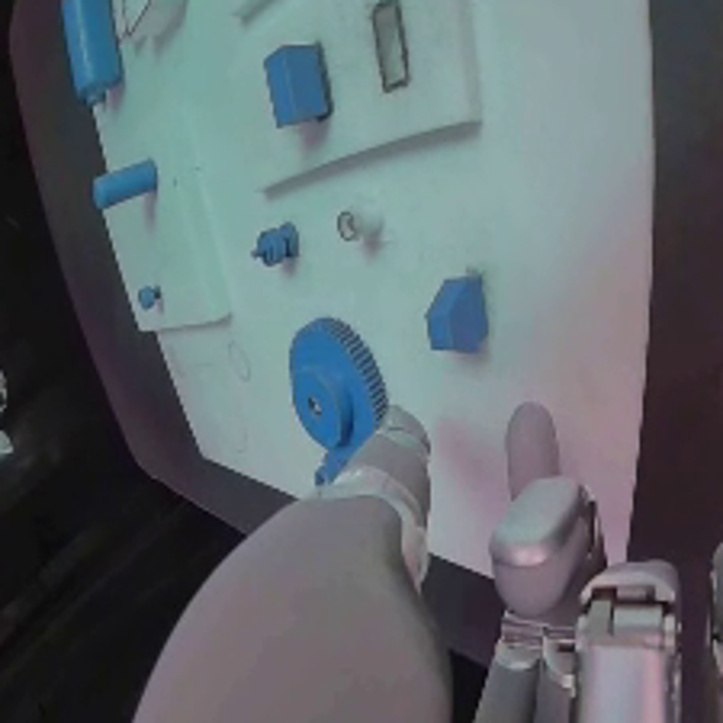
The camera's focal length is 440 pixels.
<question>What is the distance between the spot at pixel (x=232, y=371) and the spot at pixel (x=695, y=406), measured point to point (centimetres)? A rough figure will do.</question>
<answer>27 cm</answer>
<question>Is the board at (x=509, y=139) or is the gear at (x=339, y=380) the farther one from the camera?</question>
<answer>The gear</answer>
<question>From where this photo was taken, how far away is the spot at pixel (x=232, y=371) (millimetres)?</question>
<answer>306 mm</answer>
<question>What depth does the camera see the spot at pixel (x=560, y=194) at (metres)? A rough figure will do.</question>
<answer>0.13 m</answer>
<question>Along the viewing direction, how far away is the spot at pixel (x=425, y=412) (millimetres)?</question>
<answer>192 mm</answer>
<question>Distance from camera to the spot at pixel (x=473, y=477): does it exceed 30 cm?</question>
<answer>Nope</answer>
